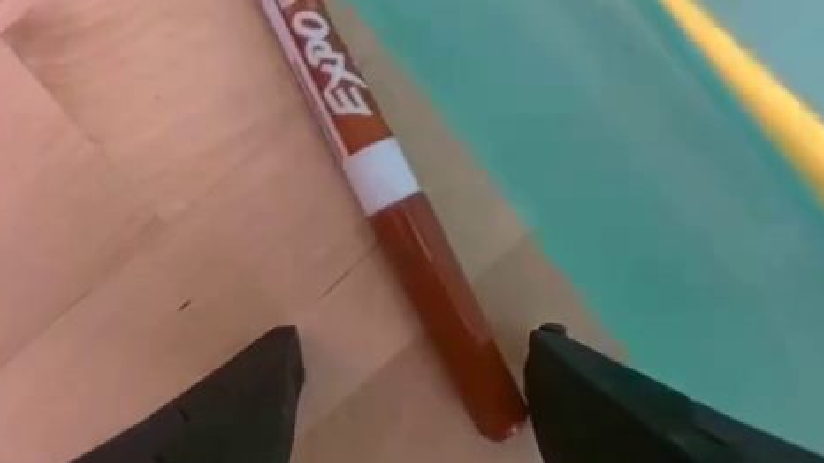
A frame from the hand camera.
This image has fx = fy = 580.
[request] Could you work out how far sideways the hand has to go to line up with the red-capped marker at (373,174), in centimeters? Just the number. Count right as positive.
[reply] -0.5
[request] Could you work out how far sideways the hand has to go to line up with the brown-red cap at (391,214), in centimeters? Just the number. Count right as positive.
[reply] -0.2
